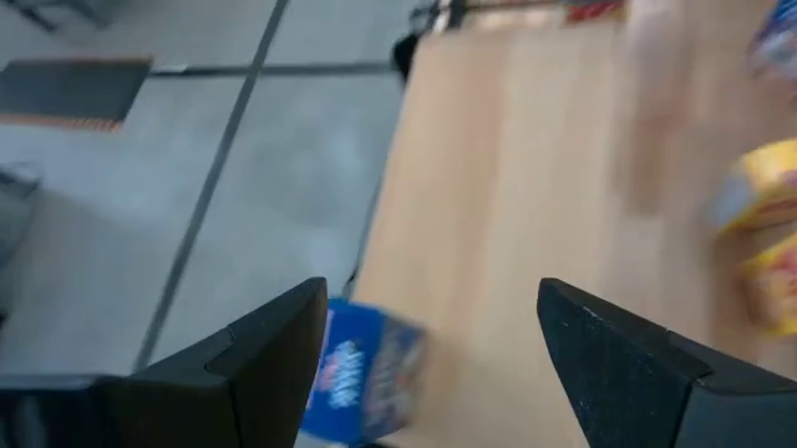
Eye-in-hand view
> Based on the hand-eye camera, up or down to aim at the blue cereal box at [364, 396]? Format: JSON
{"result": "down"}
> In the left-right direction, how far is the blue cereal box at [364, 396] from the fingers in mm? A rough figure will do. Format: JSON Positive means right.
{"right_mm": -30}
